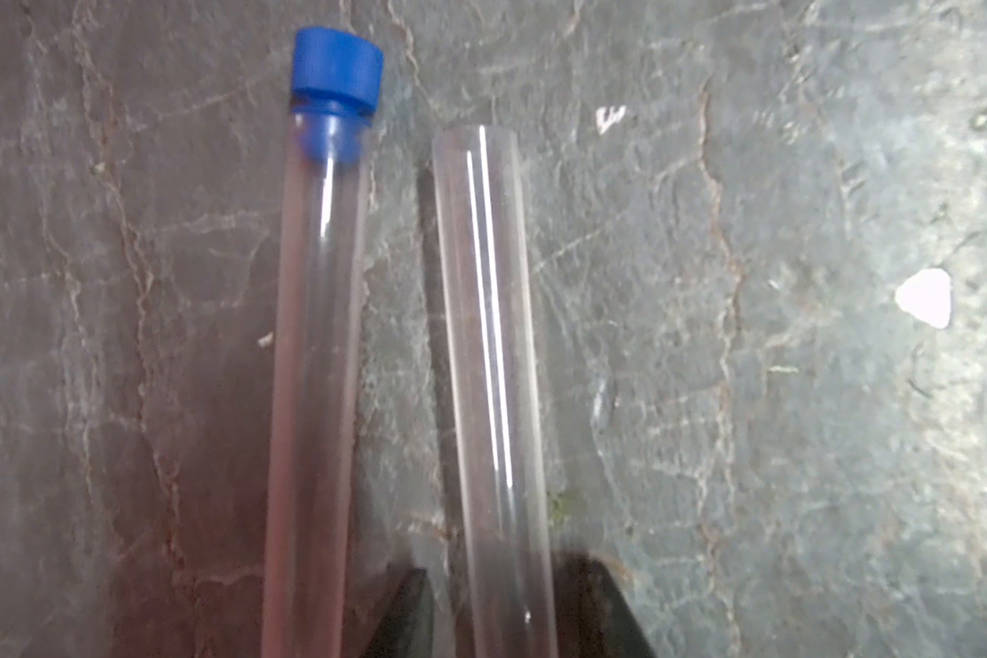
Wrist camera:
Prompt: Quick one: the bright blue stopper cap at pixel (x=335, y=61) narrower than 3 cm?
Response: Yes

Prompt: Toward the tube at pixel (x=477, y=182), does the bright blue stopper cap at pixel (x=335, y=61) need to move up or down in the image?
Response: Down

